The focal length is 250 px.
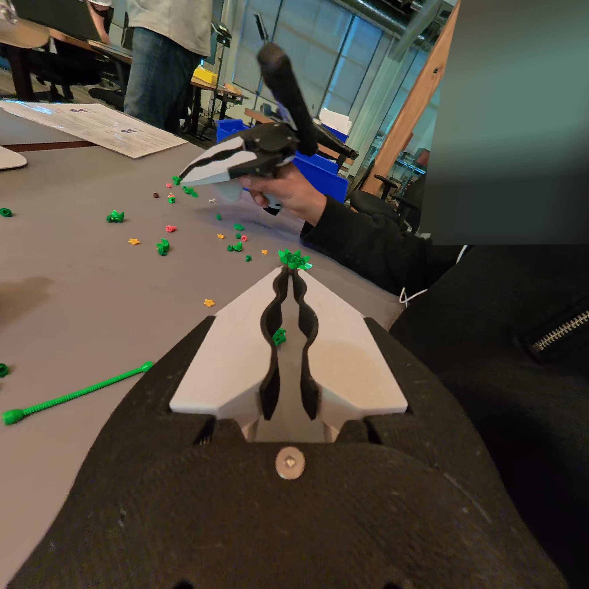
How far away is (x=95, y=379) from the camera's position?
0.511 feet

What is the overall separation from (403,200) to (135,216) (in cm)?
199.8

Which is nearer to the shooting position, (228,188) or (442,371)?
(442,371)

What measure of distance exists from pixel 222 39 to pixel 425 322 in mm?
4165

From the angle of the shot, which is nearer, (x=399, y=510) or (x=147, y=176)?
(x=399, y=510)

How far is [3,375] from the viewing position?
139 millimetres

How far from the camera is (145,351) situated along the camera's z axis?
0.183m

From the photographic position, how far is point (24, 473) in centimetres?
11.6

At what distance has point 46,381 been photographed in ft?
0.479

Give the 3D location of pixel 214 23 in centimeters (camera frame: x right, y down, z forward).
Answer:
(-92.3, -314.0, 286.7)

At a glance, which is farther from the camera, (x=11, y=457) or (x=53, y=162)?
(x=53, y=162)

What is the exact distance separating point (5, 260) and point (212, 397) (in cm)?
24.8

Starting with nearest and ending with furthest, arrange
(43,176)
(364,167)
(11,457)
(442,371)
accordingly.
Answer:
(11,457)
(442,371)
(43,176)
(364,167)

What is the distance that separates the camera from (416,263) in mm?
404

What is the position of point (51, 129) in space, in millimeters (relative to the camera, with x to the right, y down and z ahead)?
(-399, -270, 406)

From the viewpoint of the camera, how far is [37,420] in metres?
0.131

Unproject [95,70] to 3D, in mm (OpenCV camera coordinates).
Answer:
(-1540, -1735, 1913)

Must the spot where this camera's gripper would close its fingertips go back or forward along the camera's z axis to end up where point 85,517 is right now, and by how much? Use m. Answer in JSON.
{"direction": "back", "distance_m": 0.107}

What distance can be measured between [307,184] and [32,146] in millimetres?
387

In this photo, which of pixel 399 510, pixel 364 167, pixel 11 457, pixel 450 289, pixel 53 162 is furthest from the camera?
pixel 364 167

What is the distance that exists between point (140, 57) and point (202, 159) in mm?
1242

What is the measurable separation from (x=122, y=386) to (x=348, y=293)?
0.957 ft

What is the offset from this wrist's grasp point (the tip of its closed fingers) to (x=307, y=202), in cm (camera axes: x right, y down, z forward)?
(1.9, -12.6, 22.5)

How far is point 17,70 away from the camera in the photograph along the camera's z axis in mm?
1580

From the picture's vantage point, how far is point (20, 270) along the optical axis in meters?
0.194

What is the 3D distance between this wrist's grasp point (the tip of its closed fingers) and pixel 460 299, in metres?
0.187

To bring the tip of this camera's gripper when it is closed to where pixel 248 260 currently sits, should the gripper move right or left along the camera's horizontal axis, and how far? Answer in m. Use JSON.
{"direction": "left", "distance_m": 0.062}
